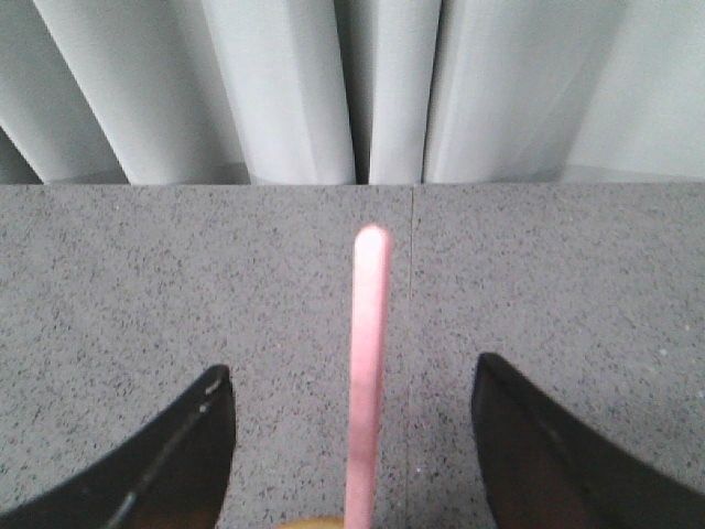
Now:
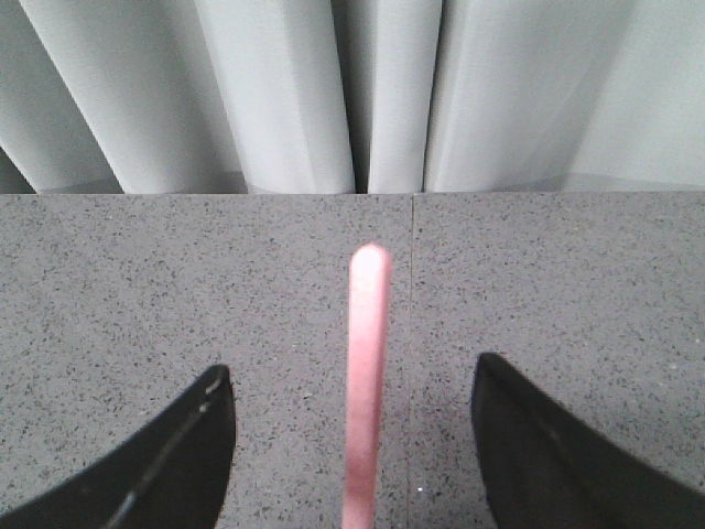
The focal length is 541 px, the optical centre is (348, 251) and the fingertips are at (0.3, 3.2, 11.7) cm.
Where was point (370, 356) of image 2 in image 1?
[372, 339]
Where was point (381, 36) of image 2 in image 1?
[382, 30]
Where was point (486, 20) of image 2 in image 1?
[484, 14]
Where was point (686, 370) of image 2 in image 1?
[676, 356]
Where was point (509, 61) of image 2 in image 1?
[506, 53]
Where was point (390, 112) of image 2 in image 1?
[390, 104]
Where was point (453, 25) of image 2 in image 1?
[452, 19]
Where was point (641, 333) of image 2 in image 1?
[633, 320]
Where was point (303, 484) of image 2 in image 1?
[306, 465]
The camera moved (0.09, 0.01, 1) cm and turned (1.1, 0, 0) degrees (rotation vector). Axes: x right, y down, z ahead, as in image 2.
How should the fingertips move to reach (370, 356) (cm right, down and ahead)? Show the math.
In image 1: (372, 339)
Lens distortion: small
Without the rotation = (372, 339) rotated by (-1.1, 0, 0) degrees = (372, 350)
Disparity in y = 350 − 356 = -6 px, too small to triangulate
Depth ≈ 12.2 cm
Right of the camera = (x − centre x) × depth / focal length = (370 − 348) × 12.2 / 541 = 0.5 cm
Down from the camera = (y − centre y) × depth / focal length = (356 − 251) × 12.2 / 541 = 2.4 cm
From the fingertips = (right, down, depth) − fingertips = (0.5, 2.4, 12.2) − (0.3, 3.2, 11.7) = (0.2, -0.8, 0.5) cm
Would the fingertips close on that exact spot? maybe
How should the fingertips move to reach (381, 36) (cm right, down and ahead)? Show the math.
In image 1: (382, 30)
Lens distortion: small
Without the rotation = (382, 30) rotated by (-1.1, 0, 0) degrees = (382, 42)
Disparity in y = 42 − 36 = 6 px, too small to triangulate
Depth ≈ 31.4 cm
Right of the camera = (x − centre x) × depth / focal length = (381 − 348) × 31.4 / 541 = 1.9 cm
Down from the camera = (y − centre y) × depth / focal length = (36 − 251) × 31.4 / 541 = -12.5 cm
From the fingertips = (right, down, depth) − fingertips = (1.9, -12.5, 31.4) − (0.3, 3.2, 11.7) = (1.6, -15.7, 19.7) cm
Would the fingertips close on that exact spot? no
